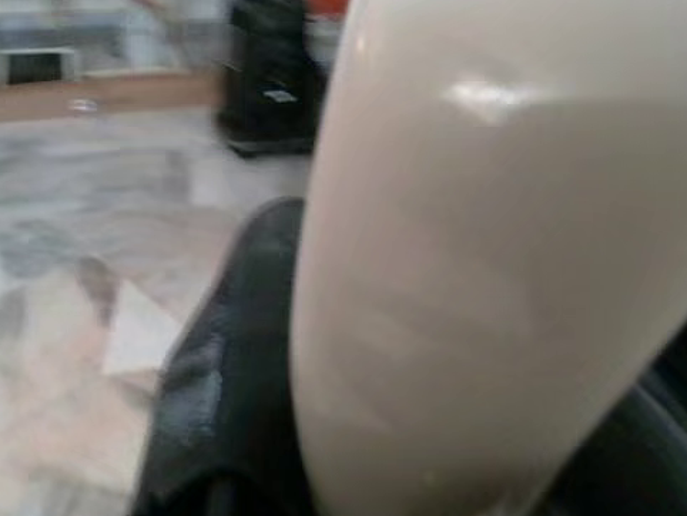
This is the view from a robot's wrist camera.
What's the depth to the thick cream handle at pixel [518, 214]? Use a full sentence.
The camera sees the thick cream handle at pixel [518, 214] at a depth of 5.6 cm.
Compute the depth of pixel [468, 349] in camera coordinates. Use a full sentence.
The camera sees pixel [468, 349] at a depth of 6.5 cm.
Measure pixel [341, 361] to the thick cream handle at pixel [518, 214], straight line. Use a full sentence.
A string stretched from pixel [341, 361] to the thick cream handle at pixel [518, 214] would measure 2.8 cm.
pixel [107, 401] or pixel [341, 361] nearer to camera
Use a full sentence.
The nearer to the camera, of pixel [107, 401] and pixel [341, 361], is pixel [341, 361].
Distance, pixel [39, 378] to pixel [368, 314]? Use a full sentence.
The real-world distance between pixel [39, 378] and pixel [368, 314] is approximately 104.0 cm.
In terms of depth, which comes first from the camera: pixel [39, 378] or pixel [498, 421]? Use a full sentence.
Of pixel [39, 378] and pixel [498, 421], the shallower in depth is pixel [498, 421].
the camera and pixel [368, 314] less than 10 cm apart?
Yes.
